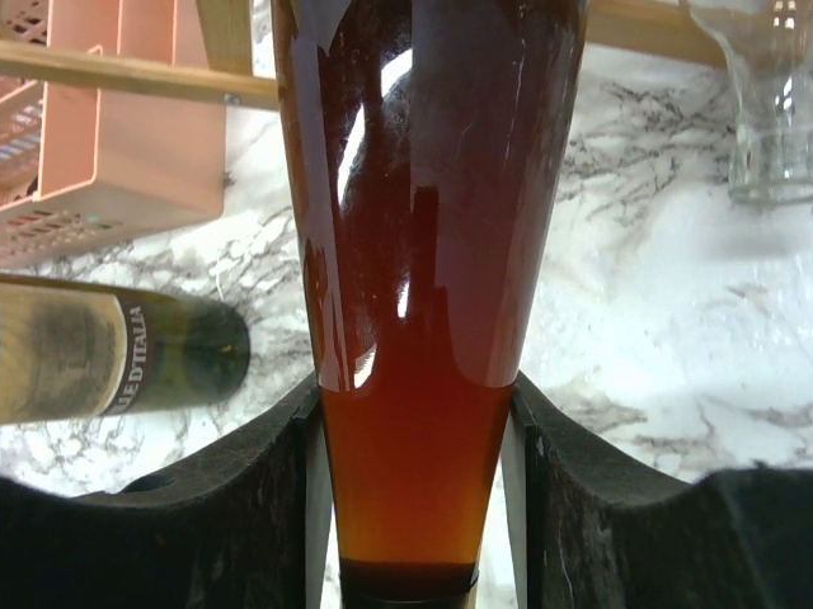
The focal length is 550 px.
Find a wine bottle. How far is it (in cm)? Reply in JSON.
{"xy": [31, 348], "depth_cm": 24.7}
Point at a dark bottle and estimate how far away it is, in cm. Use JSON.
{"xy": [427, 83], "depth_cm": 9.2}
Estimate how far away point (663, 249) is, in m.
0.241
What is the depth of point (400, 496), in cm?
12.1
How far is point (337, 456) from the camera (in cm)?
12.1
